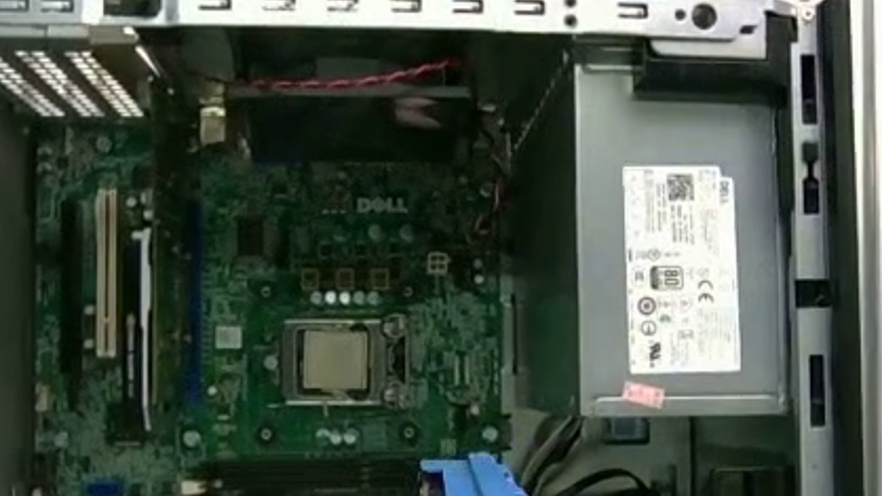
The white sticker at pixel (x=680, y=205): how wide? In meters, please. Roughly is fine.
0.04 m
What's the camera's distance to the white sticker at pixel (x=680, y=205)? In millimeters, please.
312 mm
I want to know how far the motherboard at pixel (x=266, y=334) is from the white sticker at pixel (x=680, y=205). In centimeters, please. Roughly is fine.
22 cm
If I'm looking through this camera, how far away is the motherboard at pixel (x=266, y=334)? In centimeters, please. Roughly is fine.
44 cm
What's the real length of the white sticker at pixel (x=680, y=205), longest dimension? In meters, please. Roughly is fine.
0.08 m
